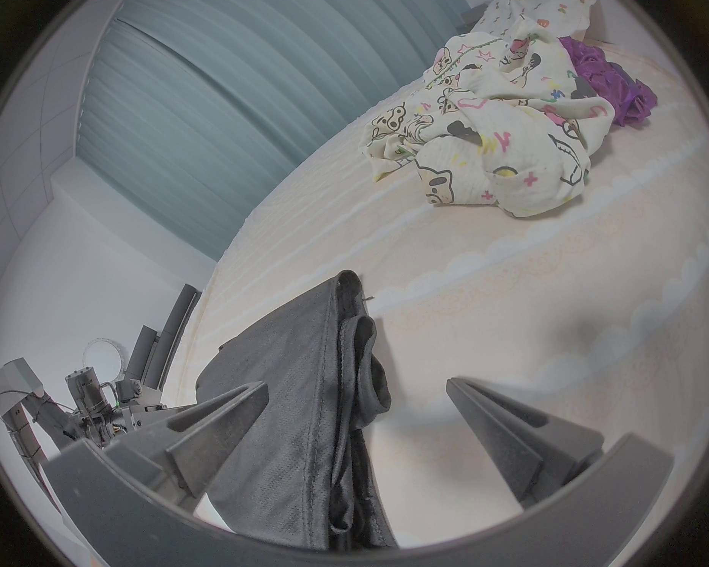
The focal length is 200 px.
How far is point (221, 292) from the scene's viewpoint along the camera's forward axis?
566 mm

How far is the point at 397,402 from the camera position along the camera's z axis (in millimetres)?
102

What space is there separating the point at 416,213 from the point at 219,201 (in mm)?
2056

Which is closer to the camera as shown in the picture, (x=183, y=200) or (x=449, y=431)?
(x=449, y=431)

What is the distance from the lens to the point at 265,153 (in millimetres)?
1244

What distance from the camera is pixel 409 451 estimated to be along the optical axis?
0.082 meters

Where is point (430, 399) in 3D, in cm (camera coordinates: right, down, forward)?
(4.1, 6.2, 9.2)

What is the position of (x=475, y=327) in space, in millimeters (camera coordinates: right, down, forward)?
(67, 24, 97)

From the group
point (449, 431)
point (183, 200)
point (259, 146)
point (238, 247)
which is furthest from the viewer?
point (183, 200)

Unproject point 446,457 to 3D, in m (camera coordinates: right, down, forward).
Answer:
(0.045, 0.085, 0.071)

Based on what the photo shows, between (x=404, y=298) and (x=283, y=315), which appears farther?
(x=283, y=315)

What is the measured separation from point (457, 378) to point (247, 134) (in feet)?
5.714

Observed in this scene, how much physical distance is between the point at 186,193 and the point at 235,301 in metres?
1.934

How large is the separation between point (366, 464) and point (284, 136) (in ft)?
5.388

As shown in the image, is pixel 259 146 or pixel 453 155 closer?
pixel 453 155

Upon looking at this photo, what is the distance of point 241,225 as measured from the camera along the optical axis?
1.792 metres

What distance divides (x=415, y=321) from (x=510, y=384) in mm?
66

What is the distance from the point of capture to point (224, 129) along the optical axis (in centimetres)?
106.2

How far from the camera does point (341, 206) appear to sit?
0.293 m

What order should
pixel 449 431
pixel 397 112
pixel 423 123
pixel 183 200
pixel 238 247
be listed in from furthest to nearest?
1. pixel 183 200
2. pixel 238 247
3. pixel 397 112
4. pixel 423 123
5. pixel 449 431

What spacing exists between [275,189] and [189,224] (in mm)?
1440

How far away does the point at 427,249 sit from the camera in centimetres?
14.5

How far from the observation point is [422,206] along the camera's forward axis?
6.86 inches
